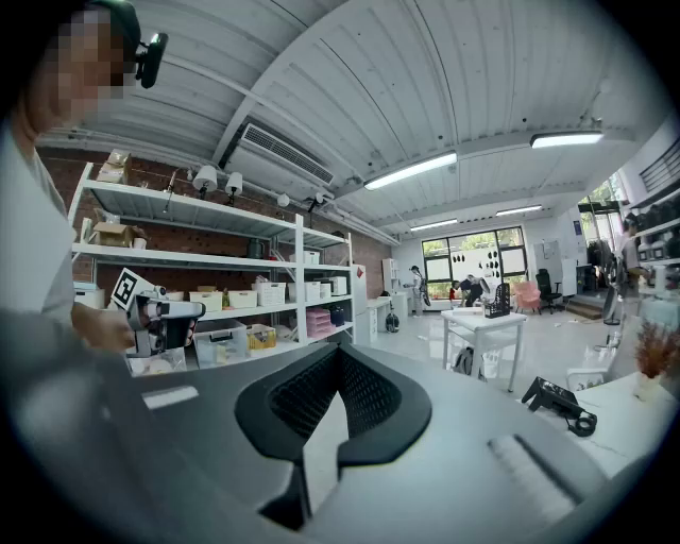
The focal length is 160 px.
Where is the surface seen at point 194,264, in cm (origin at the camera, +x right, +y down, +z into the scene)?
(-147.4, 0.6, 130.4)

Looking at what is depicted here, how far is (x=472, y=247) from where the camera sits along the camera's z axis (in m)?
4.25

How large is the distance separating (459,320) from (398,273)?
14.413ft

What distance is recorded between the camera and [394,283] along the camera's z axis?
5.31 metres

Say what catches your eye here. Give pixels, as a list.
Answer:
- telephone [560,404]

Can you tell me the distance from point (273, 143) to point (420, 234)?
520.1 cm

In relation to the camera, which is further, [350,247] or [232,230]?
[350,247]

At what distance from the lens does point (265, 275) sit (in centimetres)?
202.1

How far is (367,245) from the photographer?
4.43 metres

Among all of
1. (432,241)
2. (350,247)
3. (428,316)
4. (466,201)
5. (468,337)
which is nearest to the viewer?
(468,337)

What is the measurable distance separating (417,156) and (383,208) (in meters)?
1.81

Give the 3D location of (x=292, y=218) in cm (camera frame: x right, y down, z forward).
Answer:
(-79.3, -75.2, 256.7)

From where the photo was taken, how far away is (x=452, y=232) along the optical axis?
15.196 feet

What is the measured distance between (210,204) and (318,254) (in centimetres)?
125.8

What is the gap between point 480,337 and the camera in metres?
1.01

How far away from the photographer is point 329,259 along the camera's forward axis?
3166 millimetres

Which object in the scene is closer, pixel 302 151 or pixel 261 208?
pixel 302 151

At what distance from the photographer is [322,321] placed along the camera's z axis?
1827mm
